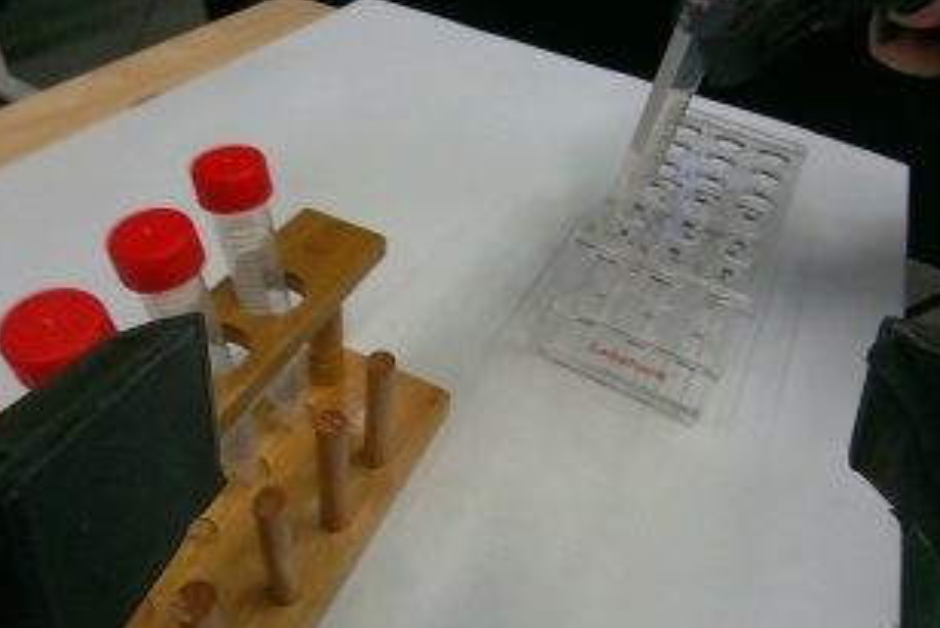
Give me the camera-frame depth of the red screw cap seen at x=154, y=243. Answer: Roughly 156 millimeters.
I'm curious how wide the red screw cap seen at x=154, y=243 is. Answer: Roughly 18 millimeters.
